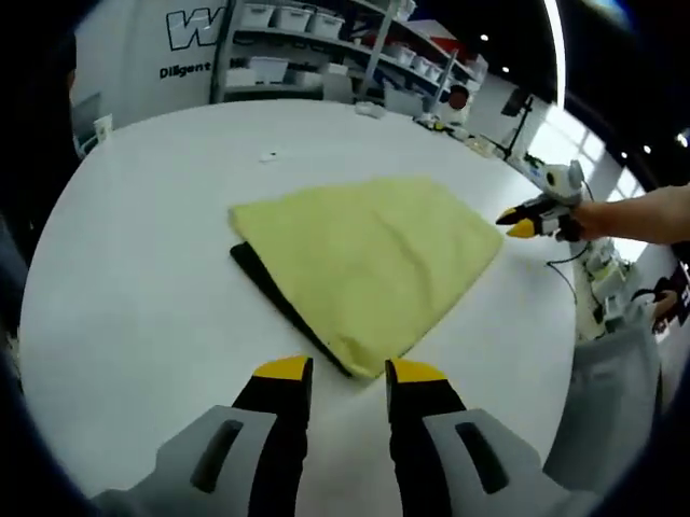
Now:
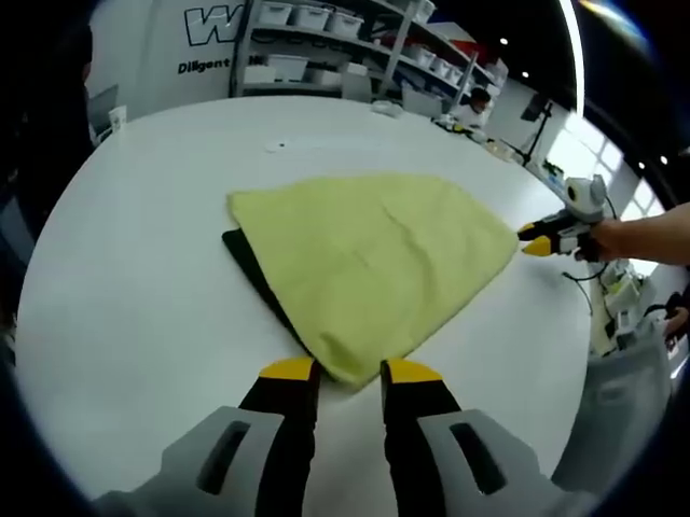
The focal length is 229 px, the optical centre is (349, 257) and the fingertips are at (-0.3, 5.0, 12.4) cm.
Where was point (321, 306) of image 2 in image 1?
[335, 312]
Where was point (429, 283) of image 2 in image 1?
[424, 283]
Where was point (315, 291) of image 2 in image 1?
[326, 299]
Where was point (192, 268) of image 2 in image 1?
[204, 283]
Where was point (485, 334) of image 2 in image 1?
[477, 326]
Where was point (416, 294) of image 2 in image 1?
[413, 293]
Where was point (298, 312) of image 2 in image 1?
[313, 320]
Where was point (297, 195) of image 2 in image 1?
[295, 205]
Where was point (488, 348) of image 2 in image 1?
[481, 339]
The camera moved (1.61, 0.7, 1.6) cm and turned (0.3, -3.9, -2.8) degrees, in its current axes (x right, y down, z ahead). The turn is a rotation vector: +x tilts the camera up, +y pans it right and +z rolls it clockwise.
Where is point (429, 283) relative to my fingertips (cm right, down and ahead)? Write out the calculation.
Same point in image 1: (424, 283)
Lens distortion: small
With the camera's turn undone = (424, 283) rotated by (-0.3, 3.9, 2.8) degrees = (440, 289)
Disparity in x = 440 - 429 = 11 px
Pixels from centre = 440 - 349 = 91 px
Depth = (focal length * move right - pixels from centre * move ahead) / disparity = (229 * 1.61 - 91 * 1.6) / 11 = (368.69 - 145.6) / 11 = 223.09 / 11 = 20.3 cm
Right of the camera ~ 7.5 cm
Down from the camera ~ 2.4 cm
From the fingertips = (right, down, depth) - fingertips = (7.5, 2.4, 20.3) - (-0.3, 5.0, 12.4) = (7.8, -2.6, 7.9) cm
Between the fingers? no
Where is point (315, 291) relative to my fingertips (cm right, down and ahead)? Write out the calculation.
Same point in image 1: (326, 299)
Lens distortion: small
With the camera's turn undone = (326, 299) rotated by (-0.3, 3.9, 2.8) degrees = (340, 299)
Disparity in x = 340 - 315 = 25 px
Pixels from centre = 340 - 349 = -9 px
Depth = (focal length * move right - pixels from centre * move ahead) / disparity = (229 * 1.61 - (-9) * 1.6) / 25 = (368.69 - (-14.4)) / 25 = 383.09 / 25 = 15.3 cm
Right of the camera = (x - centre x) * depth / focal length = (315 - 349) * 15.3 / 229 = -2.3 cm
Down from the camera = (y - centre y) * depth / focal length = (291 - 257) * 15.3 / 229 = 2.3 cm
From the fingertips = (right, down, depth) - fingertips = (-2.3, 2.3, 15.3) - (-0.3, 5.0, 12.4) = (-2.0, -2.7, 2.9) cm
Between the fingers? no
